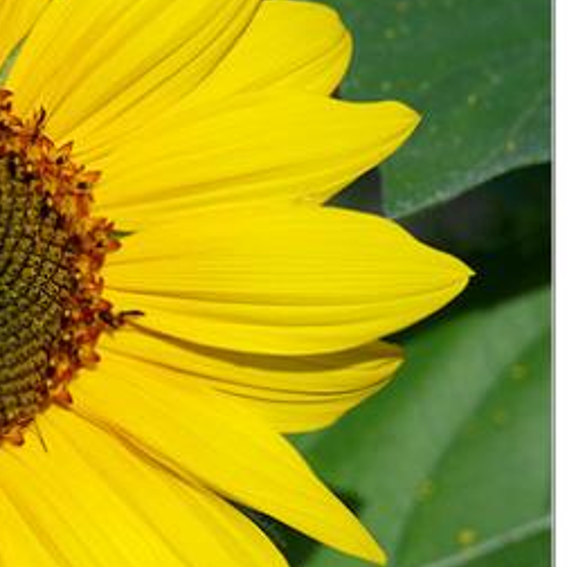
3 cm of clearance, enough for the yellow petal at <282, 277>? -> Yes
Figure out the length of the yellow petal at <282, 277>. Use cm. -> 3.5
